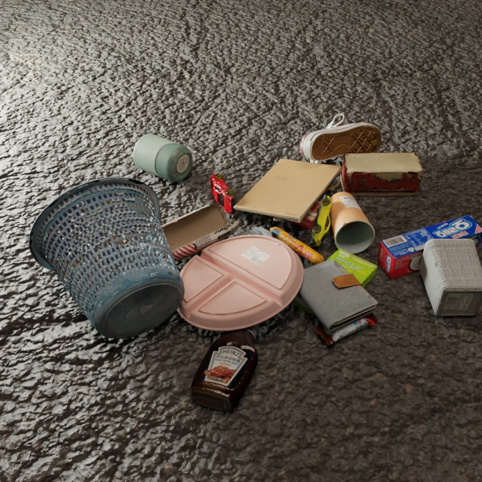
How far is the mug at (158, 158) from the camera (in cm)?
134.9
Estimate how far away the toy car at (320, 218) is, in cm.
119.7
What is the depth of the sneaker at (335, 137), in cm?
139.0
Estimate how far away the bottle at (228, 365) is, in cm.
96.6
